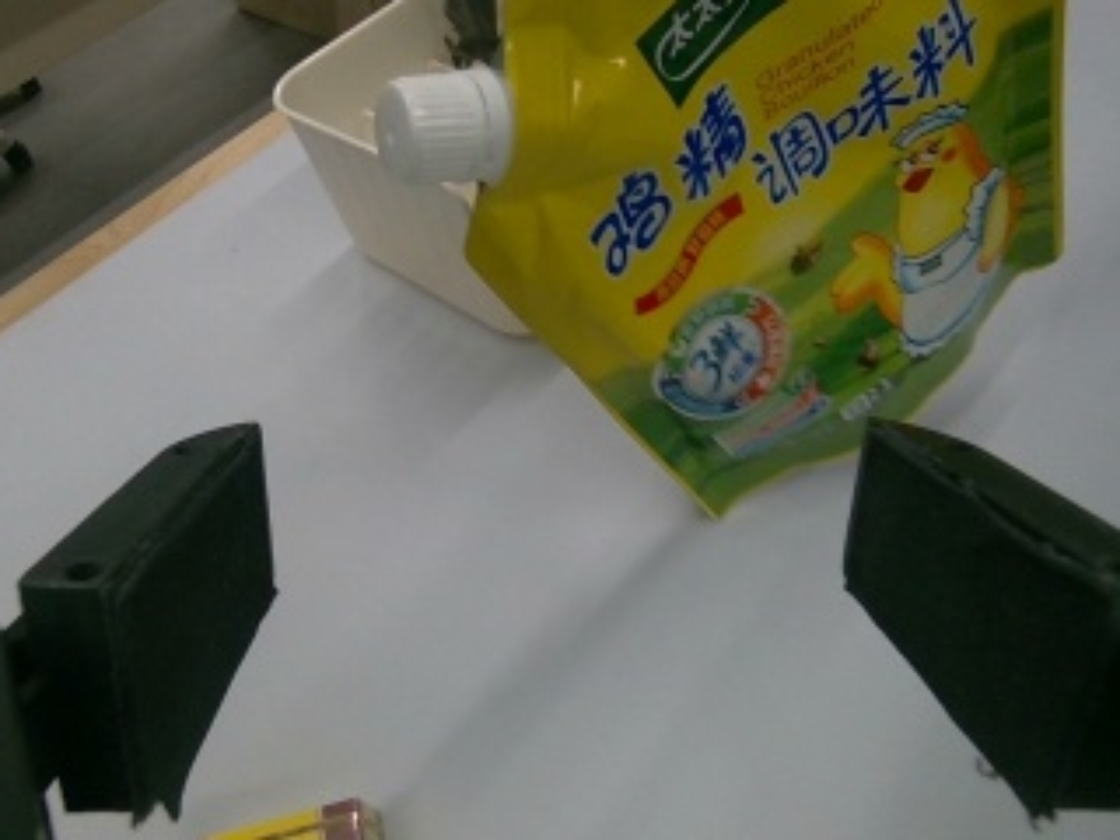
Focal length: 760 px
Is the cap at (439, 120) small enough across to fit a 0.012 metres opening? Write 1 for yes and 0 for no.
0
